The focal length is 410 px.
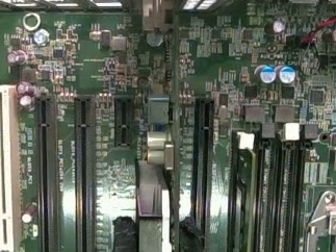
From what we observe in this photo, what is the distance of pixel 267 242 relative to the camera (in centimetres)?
22.5

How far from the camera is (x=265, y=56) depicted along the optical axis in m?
0.210

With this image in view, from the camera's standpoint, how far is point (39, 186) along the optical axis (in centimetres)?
21.6

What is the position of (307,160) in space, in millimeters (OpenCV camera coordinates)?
(72, 17, 220)

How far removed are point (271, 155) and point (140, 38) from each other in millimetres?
90

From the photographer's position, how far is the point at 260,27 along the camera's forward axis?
0.207m

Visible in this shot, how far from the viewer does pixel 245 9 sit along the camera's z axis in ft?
0.674

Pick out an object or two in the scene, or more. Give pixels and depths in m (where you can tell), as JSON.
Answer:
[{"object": "green motherboard", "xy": [303, 78], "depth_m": 0.212}, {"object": "gpu", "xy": [151, 203]}]

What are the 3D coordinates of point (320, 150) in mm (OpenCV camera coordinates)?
(79, 12, 219)

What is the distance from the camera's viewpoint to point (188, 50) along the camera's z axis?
208 mm

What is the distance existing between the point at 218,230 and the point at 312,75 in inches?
3.69

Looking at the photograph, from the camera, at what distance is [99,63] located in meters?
0.208

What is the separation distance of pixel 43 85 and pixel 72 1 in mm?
52

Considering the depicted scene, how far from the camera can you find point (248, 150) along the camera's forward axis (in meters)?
0.202
